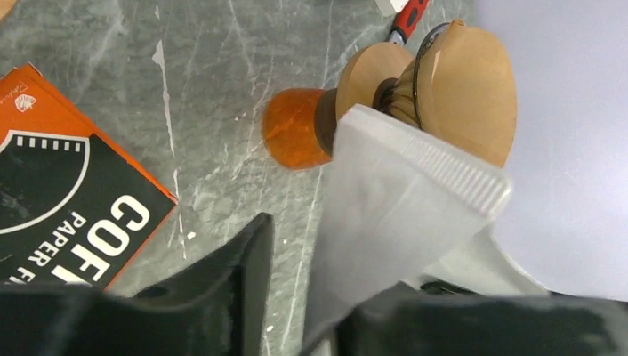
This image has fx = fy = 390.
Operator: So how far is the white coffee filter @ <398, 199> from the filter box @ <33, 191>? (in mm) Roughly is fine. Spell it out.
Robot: two hundred thirty-three millimetres
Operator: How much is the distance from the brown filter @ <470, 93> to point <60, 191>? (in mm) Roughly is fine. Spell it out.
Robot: two hundred seventy-two millimetres
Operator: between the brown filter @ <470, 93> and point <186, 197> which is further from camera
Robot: point <186, 197>
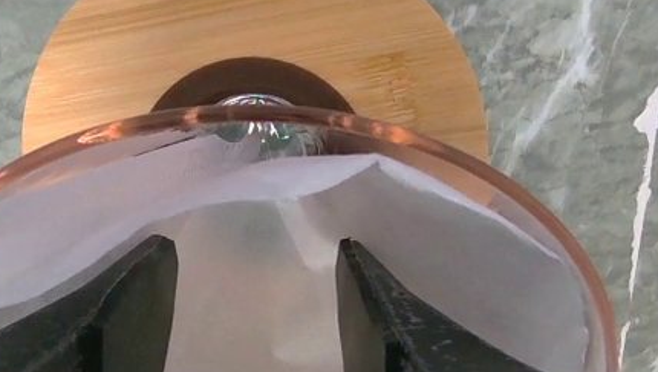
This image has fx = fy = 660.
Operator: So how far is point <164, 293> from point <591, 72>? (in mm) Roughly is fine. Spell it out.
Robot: two hundred ten millimetres
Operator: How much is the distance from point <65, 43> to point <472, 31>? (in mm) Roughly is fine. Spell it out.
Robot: one hundred sixty-six millimetres
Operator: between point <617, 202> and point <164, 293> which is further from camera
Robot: point <617, 202>
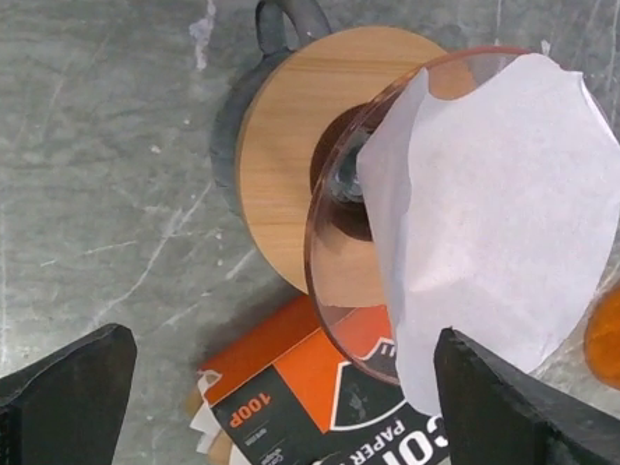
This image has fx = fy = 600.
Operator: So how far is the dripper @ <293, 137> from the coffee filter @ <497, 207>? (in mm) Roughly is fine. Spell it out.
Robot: ninety-nine millimetres
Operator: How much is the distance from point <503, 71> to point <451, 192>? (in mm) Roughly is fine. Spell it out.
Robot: thirty-five millimetres
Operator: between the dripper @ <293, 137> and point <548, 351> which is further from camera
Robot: the dripper @ <293, 137>
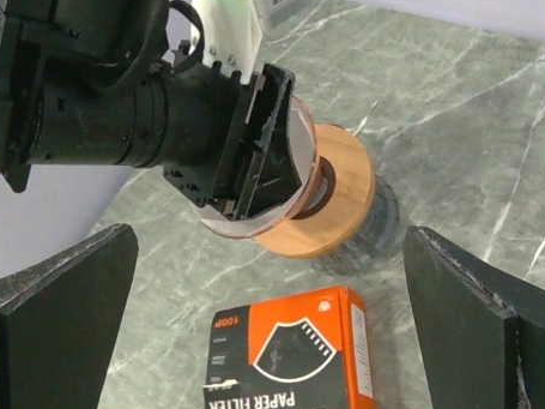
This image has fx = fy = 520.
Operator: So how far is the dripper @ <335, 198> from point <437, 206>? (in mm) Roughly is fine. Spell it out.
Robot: one hundred twenty-six millimetres
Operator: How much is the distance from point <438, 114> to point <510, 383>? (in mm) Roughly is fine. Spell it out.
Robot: four hundred eighty millimetres
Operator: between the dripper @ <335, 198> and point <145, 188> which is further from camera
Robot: point <145, 188>
